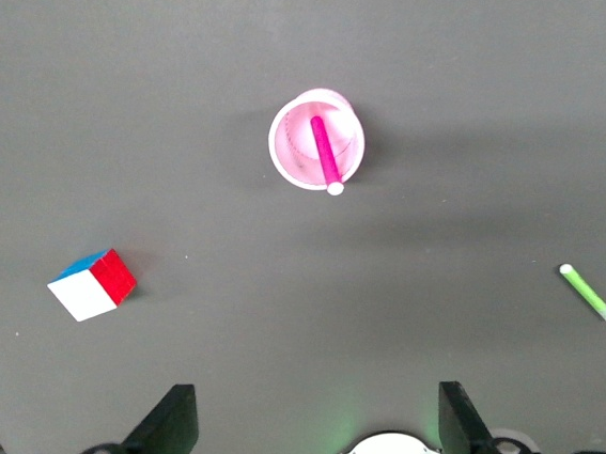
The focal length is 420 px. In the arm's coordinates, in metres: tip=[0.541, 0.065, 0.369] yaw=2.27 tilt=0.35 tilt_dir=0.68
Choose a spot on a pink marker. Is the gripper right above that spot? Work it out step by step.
Pink marker: pixel (333, 182)
Going straight down, the gripper lands at: (337, 174)
Offset right in the picture ≈ 0.000 m
Offset up in the picture ≈ 0.022 m
Picture right, in the arm's axes = (cos(yaw), sin(yaw)) = (cos(2.27), sin(2.27)) = (-0.644, 0.765)
Picture up, in the arm's axes = (-sin(yaw), cos(yaw)) = (-0.765, -0.644)
Move = offset right × picture right + offset up × picture up = 0.000 × (-0.644, 0.765) + 0.022 × (-0.765, -0.644) = (-0.017, -0.014) m
Goal = tip + move = (0.541, 0.065) + (-0.017, -0.014) = (0.524, 0.051) m
Length of the move = √((-0.017)² + (-0.014)²) = 0.022 m
Lined up (within 0.02 m)? 0.022 ≥ 0.02, so no
